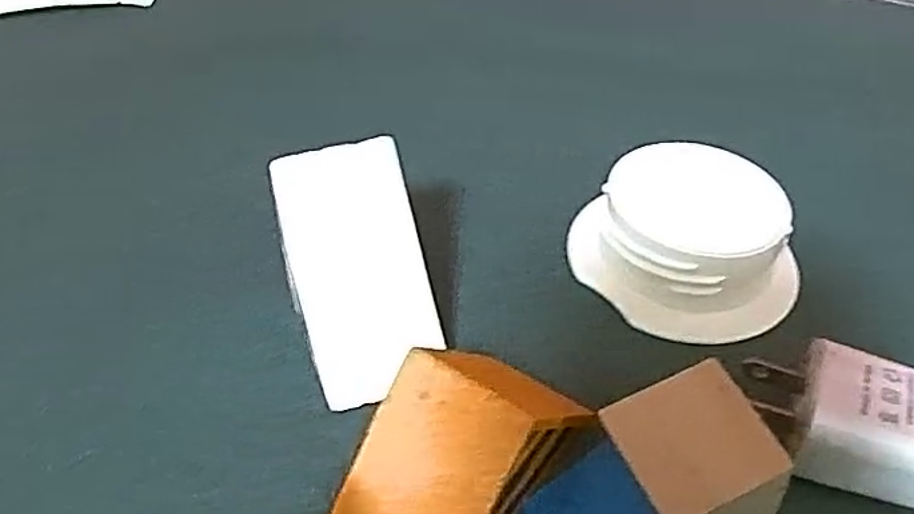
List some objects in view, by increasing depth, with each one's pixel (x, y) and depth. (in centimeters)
1. white rectangular block: [358, 277], 18.6 cm
2. white plastic cap: [687, 242], 20.6 cm

